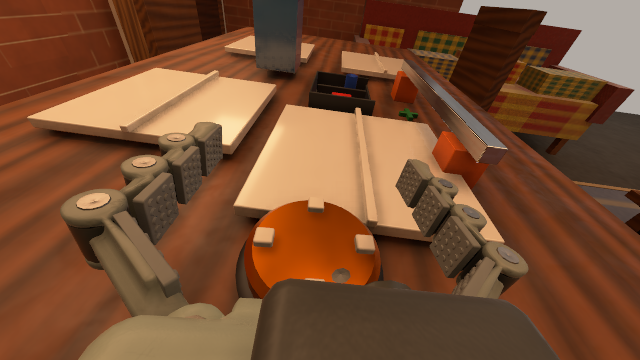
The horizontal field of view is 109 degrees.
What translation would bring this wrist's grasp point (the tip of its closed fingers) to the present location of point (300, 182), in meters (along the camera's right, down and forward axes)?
(-0.019, 0.017, 0.103)

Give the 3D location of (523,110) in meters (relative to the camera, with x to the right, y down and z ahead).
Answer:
(1.739, -0.594, 1.977)

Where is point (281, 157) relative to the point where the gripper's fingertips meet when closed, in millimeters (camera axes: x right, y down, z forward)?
(-45, -13, 136)

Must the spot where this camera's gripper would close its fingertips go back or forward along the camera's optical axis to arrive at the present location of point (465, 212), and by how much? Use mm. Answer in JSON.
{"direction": "back", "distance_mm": 41}

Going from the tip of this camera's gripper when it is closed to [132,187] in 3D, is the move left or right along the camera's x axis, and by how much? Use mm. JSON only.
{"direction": "left", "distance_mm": 63}

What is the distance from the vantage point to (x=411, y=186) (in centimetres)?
14.2

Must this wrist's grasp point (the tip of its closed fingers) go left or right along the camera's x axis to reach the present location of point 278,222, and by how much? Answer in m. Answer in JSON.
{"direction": "left", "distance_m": 0.031}

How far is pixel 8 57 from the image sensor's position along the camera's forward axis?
3.396 ft

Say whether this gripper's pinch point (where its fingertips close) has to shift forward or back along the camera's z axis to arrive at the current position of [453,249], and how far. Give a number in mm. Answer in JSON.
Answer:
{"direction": "back", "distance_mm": 48}

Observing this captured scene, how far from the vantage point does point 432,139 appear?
0.372 metres

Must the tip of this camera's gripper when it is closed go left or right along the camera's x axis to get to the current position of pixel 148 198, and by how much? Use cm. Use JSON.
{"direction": "left", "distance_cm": 5.5}

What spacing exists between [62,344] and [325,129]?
327 millimetres

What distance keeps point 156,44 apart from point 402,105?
3.935 feet

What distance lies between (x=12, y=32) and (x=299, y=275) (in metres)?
1.779

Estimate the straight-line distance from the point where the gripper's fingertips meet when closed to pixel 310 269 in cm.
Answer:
7.6

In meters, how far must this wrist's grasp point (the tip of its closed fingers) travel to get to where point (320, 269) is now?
0.077

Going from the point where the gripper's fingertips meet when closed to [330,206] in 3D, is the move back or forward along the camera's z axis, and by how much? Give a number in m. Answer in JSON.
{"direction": "forward", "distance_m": 0.059}

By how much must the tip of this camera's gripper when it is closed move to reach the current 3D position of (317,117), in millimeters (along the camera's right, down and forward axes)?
(-2, -91, 240)

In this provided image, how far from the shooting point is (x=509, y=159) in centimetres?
40.2

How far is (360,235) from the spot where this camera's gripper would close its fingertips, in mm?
73
